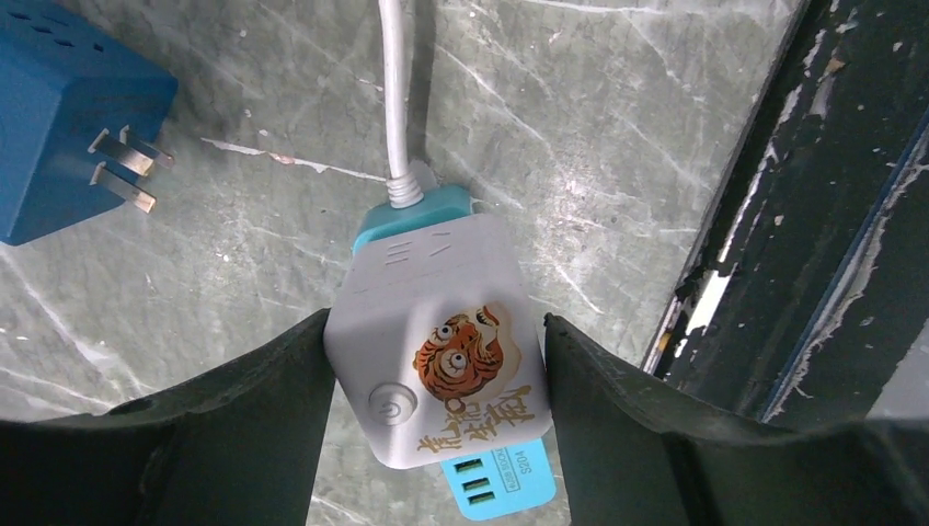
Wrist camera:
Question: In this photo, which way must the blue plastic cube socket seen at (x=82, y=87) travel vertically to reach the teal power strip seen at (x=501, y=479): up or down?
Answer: down

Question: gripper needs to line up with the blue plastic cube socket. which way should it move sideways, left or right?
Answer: left

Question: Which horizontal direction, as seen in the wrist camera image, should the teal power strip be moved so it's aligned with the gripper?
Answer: left

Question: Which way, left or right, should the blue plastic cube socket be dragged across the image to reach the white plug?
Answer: right

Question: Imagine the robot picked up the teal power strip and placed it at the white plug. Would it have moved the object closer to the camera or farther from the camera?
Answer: closer

